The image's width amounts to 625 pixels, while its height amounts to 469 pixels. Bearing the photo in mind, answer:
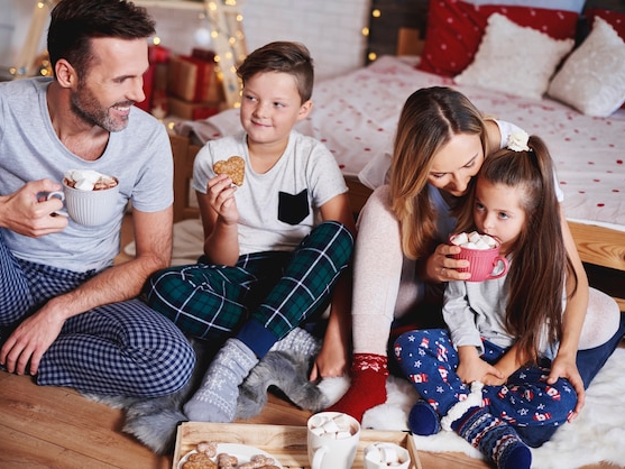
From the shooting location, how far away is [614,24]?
325 cm

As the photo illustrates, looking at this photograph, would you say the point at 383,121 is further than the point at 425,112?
Yes

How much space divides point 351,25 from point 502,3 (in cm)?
95

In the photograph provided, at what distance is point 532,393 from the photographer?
5.79 feet

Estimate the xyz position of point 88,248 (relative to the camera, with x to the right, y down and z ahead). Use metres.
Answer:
(-0.57, 0.04, 1.88)

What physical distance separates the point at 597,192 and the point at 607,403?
649 mm

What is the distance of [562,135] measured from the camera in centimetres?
279

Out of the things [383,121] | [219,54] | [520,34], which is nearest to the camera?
[383,121]

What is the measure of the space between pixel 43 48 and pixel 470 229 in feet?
12.2

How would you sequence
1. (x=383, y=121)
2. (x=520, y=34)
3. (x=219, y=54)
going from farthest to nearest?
(x=219, y=54) > (x=520, y=34) > (x=383, y=121)

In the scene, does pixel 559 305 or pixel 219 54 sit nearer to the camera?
pixel 559 305

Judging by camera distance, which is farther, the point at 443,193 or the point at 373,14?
the point at 373,14

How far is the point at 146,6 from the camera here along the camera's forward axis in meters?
4.21

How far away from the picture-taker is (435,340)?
73.3 inches

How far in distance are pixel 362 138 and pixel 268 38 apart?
2.04 m

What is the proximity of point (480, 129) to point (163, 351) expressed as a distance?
0.93 m

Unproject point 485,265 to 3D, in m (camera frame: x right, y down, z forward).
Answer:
(0.39, 0.07, 1.71)

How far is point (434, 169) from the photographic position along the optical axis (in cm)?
182

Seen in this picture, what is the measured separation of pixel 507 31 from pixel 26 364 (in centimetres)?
262

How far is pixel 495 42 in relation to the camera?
348 cm

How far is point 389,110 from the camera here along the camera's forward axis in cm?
305

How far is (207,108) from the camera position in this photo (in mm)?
4397

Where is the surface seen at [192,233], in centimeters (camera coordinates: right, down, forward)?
(-44, 0, 273)
